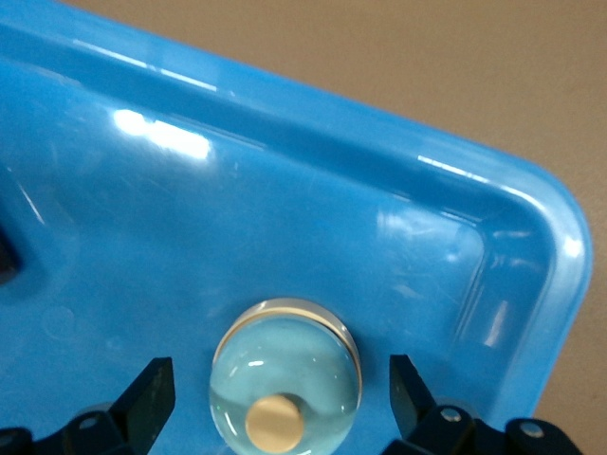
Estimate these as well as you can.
tool tip to the blue bell at <285, 374>, distance please
Answer:
0.038 m
